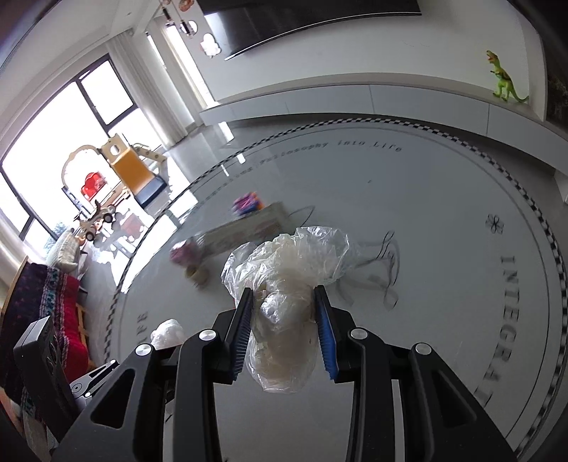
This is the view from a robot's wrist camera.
From this vantage point, how far off is the pale bag at x=284, y=302?
a) 3 in b) 4 in c) 7 in
b) 4 in

In this picture, how far from the camera is the spot at pixel x=427, y=318?
a) 6 in b) 4 in
a) 6 in

What's farther from the viewpoint: the spot at pixel x=222, y=117 or the spot at pixel x=449, y=154?
a) the spot at pixel x=449, y=154 b) the spot at pixel x=222, y=117
b) the spot at pixel x=222, y=117

For this image, determine the depth of the spot at pixel x=275, y=303.
a) 7 in b) 5 in
b) 5 in

Checking: how far is the spot at pixel x=308, y=387 from my camera right now?
a) 6 in b) 2 in c) 3 in
a) 6 in

How far does the spot at pixel x=115, y=281 lie from the point of view of this shot?
a) 46 in b) 214 in c) 458 in d) 100 in
a) 46 in

Less than 3.8 in from the camera: is that where the spot at pixel x=351, y=369 is?
a) No b) Yes
b) Yes

Please compute the straight-line distance between the spot at pixel x=115, y=281 and the pale bag at x=284, y=302.
a) 64 in b) 32 in
a) 64 in

